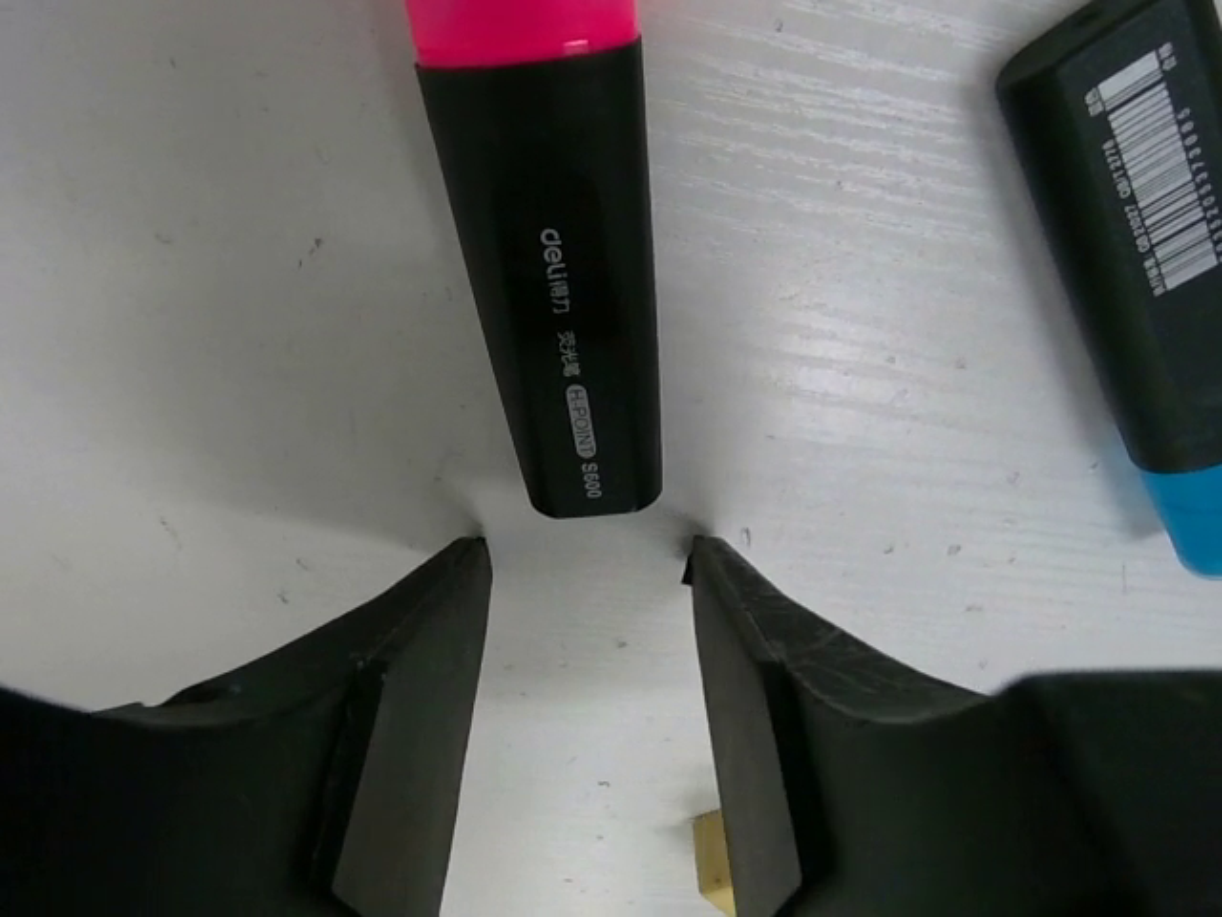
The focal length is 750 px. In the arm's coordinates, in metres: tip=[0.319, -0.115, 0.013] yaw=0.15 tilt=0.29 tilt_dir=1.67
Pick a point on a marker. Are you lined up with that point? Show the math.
Marker: at (531, 85)
Spot straight below the gripper: (587, 548)
Offset right in the picture ~ -0.003 m
Offset up in the picture ~ 0.085 m
Picture right, in the arm's axes = (cos(yaw), sin(yaw)) = (cos(0.15), sin(0.15)) = (0.989, 0.149)
Picture up, in the arm's axes = (-sin(yaw), cos(yaw)) = (-0.149, 0.989)
Move = offset right * picture right + offset up * picture up = -0.003 * (0.989, 0.149) + 0.085 * (-0.149, 0.989) = (-0.016, 0.084) m
New position = tip + move = (0.319, -0.115) + (-0.016, 0.084) = (0.303, -0.031) m
Distance to move = sqrt((-0.016)**2 + 0.084**2) = 0.086 m
Lined up (within 0.02 m)? 0.086 >= 0.02, so no
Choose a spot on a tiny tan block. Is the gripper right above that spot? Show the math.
Tiny tan block: at (711, 854)
Spot straight below the gripper: (587, 548)
Offset right in the picture ~ 0.031 m
Offset up in the picture ~ -0.105 m
Picture right, in the arm's axes = (cos(yaw), sin(yaw)) = (cos(0.15), sin(0.15)) = (0.989, 0.149)
Picture up, in the arm's axes = (-sin(yaw), cos(yaw)) = (-0.149, 0.989)
Move = offset right * picture right + offset up * picture up = 0.031 * (0.989, 0.149) + (-0.105) * (-0.149, 0.989) = (0.046, -0.099) m
New position = tip + move = (0.319, -0.115) + (0.046, -0.099) = (0.365, -0.214) m
Distance to move = sqrt(0.046**2 + (-0.099)**2) = 0.109 m
Lined up (within 0.02 m)? 0.109 >= 0.02, so no
